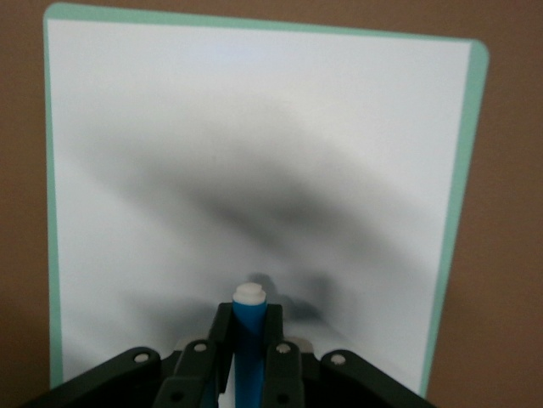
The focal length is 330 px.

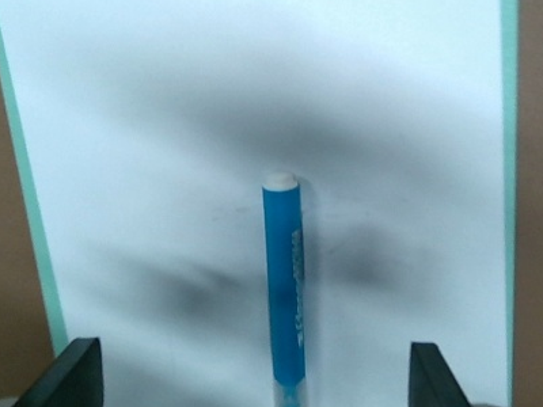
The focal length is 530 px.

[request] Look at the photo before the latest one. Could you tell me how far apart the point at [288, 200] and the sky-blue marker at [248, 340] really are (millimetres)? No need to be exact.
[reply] 72 mm.
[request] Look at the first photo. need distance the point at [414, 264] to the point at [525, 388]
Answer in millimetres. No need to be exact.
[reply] 101 mm.
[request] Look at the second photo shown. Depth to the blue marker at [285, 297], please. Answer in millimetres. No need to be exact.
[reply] 237 mm.
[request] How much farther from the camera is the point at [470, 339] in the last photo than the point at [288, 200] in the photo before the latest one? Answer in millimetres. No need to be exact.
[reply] 74 mm.
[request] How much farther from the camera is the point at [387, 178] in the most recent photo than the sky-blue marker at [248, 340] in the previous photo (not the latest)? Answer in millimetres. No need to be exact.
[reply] 86 mm.
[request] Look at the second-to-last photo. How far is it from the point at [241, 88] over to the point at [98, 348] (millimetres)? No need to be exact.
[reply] 168 mm.
